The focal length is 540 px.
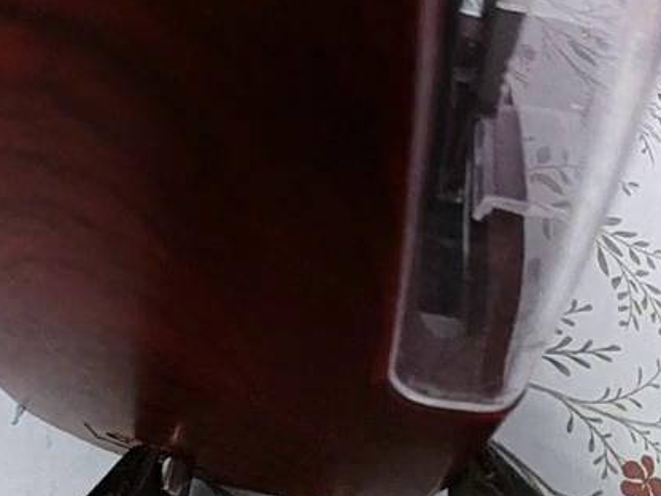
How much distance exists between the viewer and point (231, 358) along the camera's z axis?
65 millimetres

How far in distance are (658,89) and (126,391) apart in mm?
228

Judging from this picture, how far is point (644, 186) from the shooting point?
16.6 centimetres

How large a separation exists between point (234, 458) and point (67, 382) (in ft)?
0.11

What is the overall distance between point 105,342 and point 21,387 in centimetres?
4.1

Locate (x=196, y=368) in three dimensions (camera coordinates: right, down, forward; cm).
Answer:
(-1.7, 1.6, 6.8)

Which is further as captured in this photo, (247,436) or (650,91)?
(650,91)

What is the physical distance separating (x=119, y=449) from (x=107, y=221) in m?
0.08

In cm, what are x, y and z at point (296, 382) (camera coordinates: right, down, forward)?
(-0.4, 1.7, 6.7)

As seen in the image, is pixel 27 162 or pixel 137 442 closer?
pixel 27 162

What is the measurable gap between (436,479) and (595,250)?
0.10 m

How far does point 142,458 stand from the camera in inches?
3.46

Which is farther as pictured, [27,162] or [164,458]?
[164,458]

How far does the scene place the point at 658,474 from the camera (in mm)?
116

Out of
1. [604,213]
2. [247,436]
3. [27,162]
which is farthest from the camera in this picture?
[604,213]

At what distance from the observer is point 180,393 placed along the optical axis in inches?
2.94

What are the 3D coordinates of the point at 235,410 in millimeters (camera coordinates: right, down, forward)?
(-14, 24, 76)

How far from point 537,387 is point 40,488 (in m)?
0.12

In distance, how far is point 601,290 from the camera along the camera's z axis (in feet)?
0.47

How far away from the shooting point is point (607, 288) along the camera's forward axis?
0.472 feet

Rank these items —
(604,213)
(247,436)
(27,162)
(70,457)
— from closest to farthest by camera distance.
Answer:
(27,162)
(247,436)
(70,457)
(604,213)

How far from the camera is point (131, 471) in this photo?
8.3 cm

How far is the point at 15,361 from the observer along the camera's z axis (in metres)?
0.08
